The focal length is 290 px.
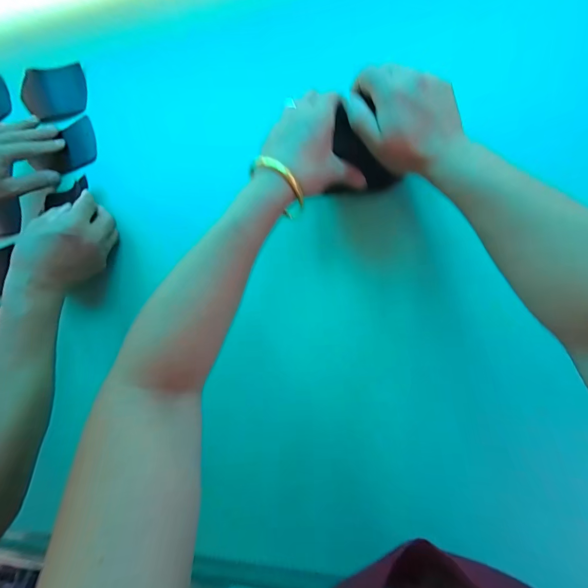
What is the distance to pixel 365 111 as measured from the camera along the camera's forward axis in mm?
281

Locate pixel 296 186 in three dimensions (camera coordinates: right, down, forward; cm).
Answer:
(0.2, -9.8, 26.8)

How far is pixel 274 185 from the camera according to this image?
0.284 m

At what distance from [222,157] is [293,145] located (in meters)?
0.433

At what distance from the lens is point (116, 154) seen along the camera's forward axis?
50.3cm

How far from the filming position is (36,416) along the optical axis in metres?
0.334

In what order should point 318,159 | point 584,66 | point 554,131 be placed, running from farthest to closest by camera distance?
point 554,131 → point 584,66 → point 318,159

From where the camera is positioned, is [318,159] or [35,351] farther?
[35,351]

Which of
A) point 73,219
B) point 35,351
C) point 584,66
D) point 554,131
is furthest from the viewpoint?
point 554,131

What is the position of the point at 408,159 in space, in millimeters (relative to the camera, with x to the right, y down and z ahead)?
(110, -129, 282)

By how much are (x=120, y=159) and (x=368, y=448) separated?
597 millimetres

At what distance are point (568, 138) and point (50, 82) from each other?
92.5cm

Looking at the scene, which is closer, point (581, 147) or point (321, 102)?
point (321, 102)

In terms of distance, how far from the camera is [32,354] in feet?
1.103

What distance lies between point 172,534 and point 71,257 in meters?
0.345

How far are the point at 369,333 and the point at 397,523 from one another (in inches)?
8.28

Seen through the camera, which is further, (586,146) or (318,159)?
(586,146)

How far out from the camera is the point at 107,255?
1.417 ft

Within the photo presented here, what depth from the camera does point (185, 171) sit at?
59.8cm

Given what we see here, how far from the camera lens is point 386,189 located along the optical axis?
36.5cm

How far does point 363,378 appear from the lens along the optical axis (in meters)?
0.374

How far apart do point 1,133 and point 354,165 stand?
0.547 meters

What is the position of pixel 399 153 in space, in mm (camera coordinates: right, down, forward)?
(101, -135, 282)
